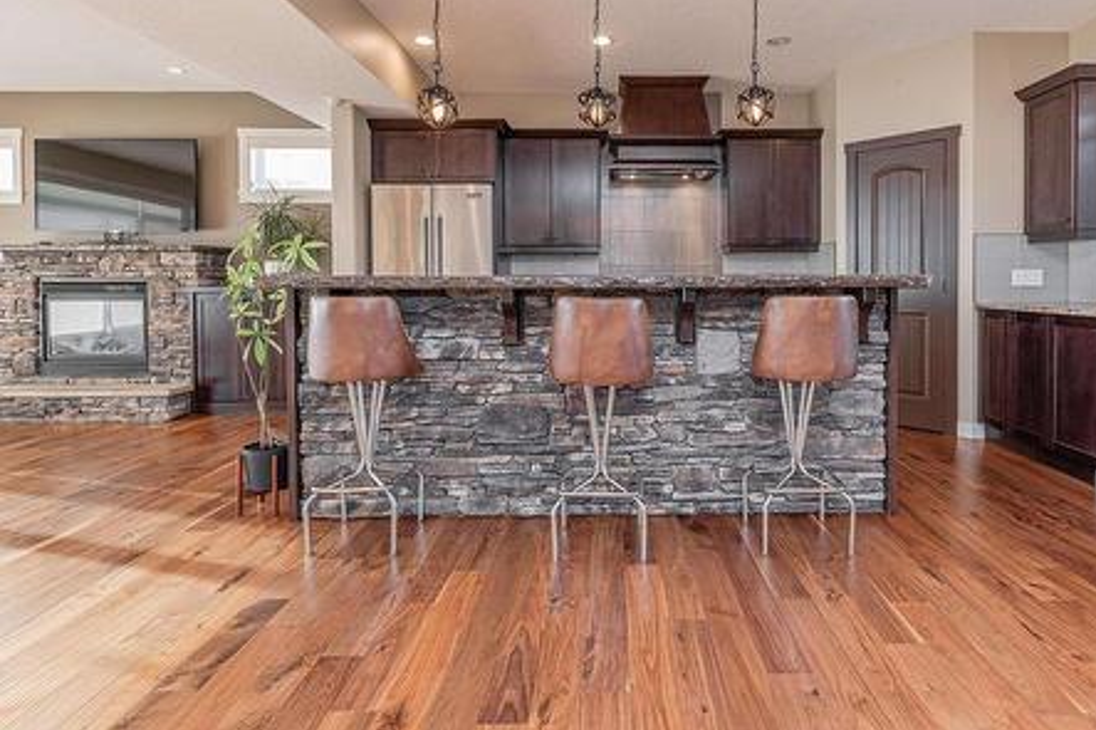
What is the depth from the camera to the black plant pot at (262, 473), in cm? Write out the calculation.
Edges: (259, 443), (259, 495)
Real size across the line of sight: about 24.4 cm
Size in the image = 495 - 443 = 52 px
Focal length: about 610 px
Distance from the camera = focal length * real size / size in the image = 610 * 24.4 / 52 = 286.2 cm
